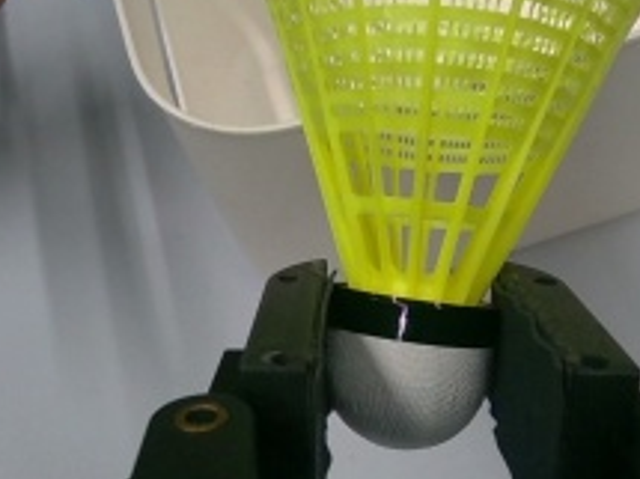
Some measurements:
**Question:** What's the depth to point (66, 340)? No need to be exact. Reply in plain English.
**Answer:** Roughly 30 centimetres.

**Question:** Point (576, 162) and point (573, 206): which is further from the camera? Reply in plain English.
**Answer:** Point (573, 206) is deeper.

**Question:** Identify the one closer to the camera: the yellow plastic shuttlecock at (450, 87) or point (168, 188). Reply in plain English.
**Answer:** The yellow plastic shuttlecock at (450, 87) is the nearer one.

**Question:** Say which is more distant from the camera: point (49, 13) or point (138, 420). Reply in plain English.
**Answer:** That would be point (49, 13).

